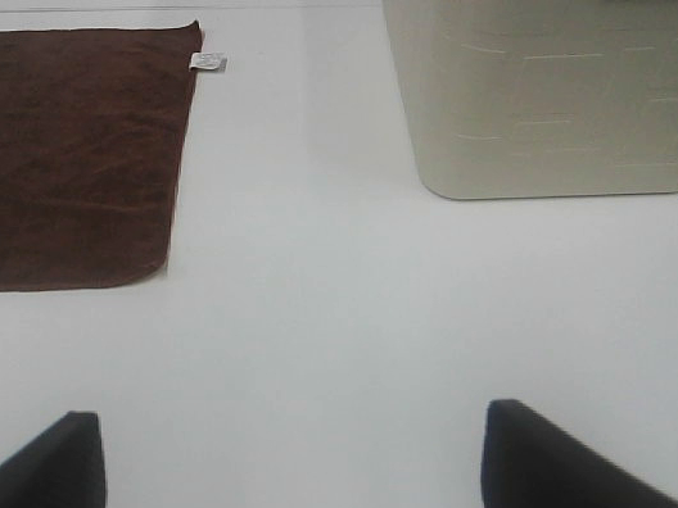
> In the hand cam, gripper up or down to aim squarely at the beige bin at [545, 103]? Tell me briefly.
Nudge it up.
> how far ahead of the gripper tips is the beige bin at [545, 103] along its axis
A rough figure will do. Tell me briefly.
Estimated 33 centimetres.
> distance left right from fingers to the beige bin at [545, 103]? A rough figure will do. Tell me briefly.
Best guess: 17 centimetres right.
